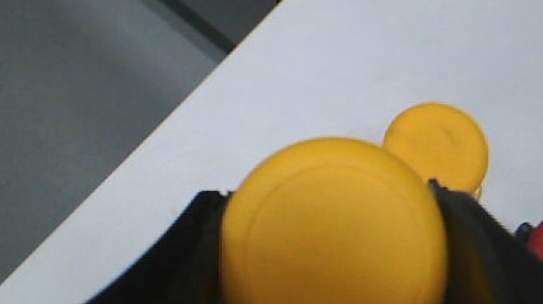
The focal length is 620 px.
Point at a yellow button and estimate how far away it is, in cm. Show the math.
Location: (335, 276)
Endpoints: (221, 261), (446, 261)
Span in the image = 446 - 221 = 225 px
Physical span ≈ 3.8 cm
Distance from the camera = focal length · physical span / span in the image = 620 · 3.8 / 225 = 10.5 cm
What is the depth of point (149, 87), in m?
1.150
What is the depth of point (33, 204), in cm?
106.0
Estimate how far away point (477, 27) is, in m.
0.330
